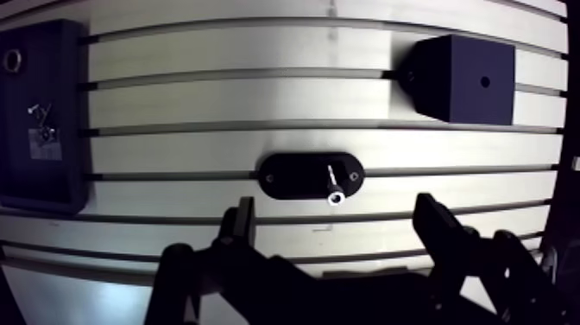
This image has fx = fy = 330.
Looking at this photo, is the spot at column 41, row 88 farther from the camera than the cube near column 462, row 77? (Y/N) -> Y
So how far away from us is the spot at column 374, row 178 in this picture? Answer in cm. -> 33.4
From the viewpoint of this shot, is the oval holder near column 289, row 175 under 60 cm away? (Y/N) -> Y
What's the range from the camera to the flat tray near column 40, row 112? Answer in cm. -> 30.2
How far off is the bolt near column 332, row 183 from whoever took this picture? Answer in cm. -> 29.5
Looking at this photo, is the spot at column 90, row 252 farther from the camera than the spot at column 213, row 40? (Y/N) -> Y
